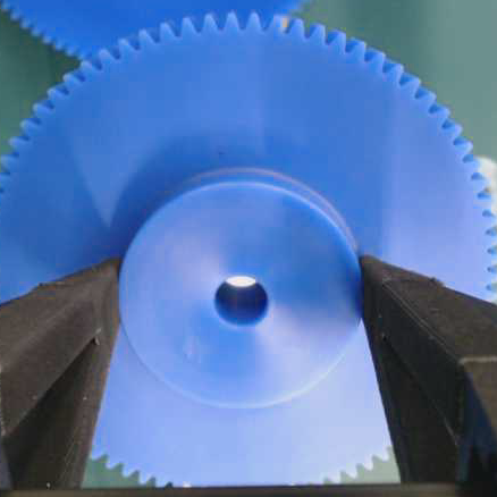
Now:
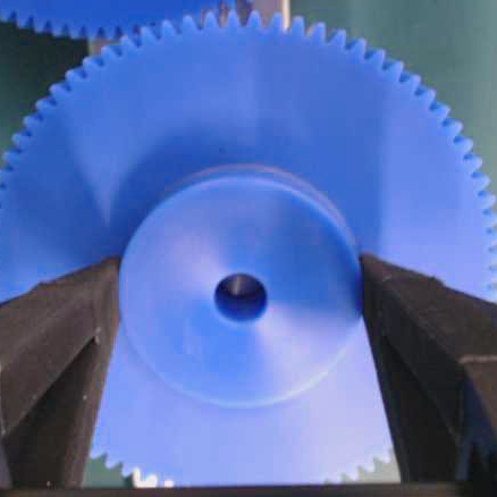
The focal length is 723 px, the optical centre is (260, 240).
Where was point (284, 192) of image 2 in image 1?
moved
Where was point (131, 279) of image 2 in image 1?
moved
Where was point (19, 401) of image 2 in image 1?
on the gripper
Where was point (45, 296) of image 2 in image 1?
on the gripper
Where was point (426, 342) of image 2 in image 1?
on the gripper
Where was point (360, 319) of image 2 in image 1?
moved
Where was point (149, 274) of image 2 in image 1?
moved
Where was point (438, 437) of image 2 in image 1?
on the gripper
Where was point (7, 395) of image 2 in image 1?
on the gripper
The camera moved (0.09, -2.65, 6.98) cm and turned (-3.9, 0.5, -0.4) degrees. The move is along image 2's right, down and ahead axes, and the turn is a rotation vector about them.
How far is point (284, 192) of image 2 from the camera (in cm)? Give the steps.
Same point in image 1: it moved, so can't triangulate
Estimated depth: about 13.7 cm
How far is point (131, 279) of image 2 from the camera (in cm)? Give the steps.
Same point in image 1: it moved, so can't triangulate
Estimated depth: about 14.4 cm
